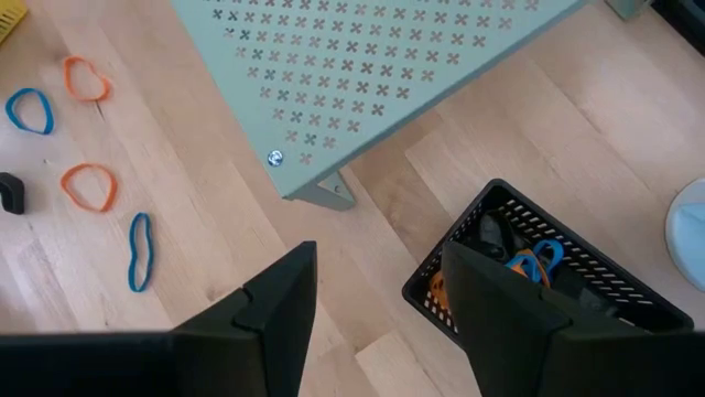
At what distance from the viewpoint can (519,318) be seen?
0.222ft

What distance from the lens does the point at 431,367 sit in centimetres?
30.4

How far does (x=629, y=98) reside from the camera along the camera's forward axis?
29.7 centimetres

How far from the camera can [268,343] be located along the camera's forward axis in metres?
0.060

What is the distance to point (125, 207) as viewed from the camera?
377 millimetres

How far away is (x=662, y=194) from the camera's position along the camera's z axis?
0.286 m

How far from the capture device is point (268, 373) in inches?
2.41

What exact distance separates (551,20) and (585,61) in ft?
0.523

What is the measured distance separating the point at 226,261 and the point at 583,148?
0.339m

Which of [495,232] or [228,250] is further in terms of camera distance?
[228,250]

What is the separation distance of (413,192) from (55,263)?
0.391m

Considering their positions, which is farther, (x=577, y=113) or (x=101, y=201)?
(x=101, y=201)

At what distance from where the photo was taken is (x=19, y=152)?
411 millimetres

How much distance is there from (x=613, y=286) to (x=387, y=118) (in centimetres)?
21.4

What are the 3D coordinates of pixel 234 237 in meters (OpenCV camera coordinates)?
(-0.115, 0.041, 0.351)

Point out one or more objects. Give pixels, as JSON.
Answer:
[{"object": "long thin blue band", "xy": [138, 253]}, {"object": "black basket", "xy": [529, 277]}]

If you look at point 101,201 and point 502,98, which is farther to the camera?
point 101,201

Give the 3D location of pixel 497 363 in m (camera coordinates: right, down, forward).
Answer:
(0.031, 0.036, 0.076)
